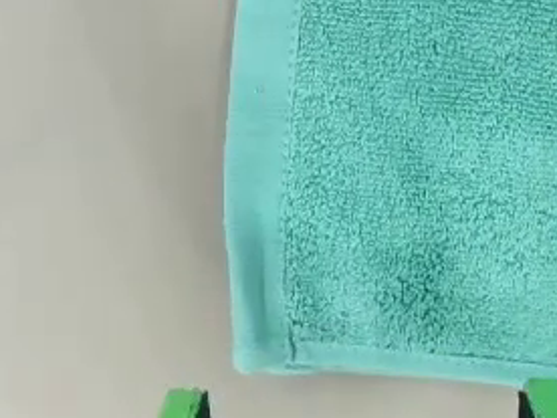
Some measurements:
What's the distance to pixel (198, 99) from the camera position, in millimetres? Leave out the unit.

203

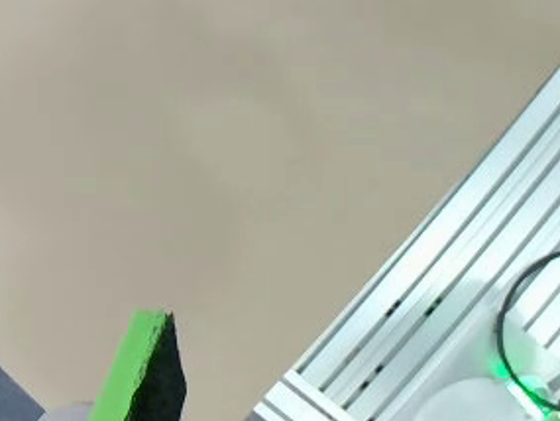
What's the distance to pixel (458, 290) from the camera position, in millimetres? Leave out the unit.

696

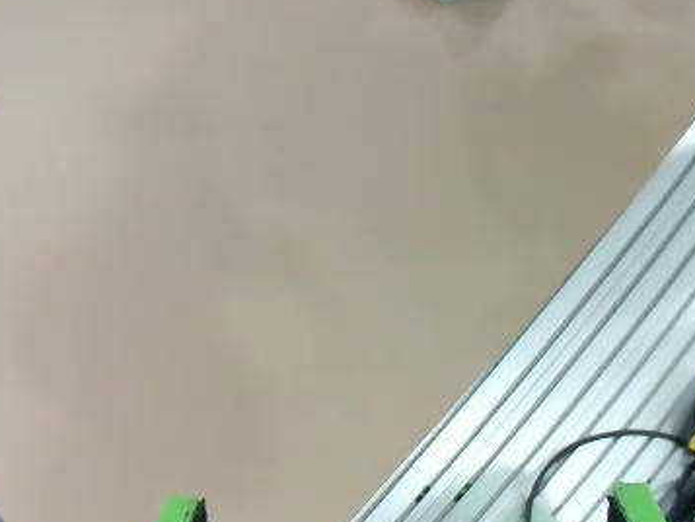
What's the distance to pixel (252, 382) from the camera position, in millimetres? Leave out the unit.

557

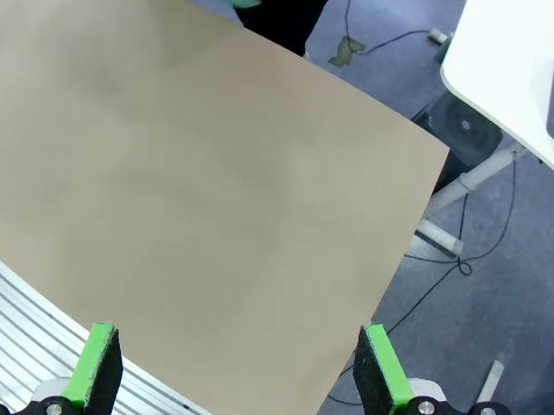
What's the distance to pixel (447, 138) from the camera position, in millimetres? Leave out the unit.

1291

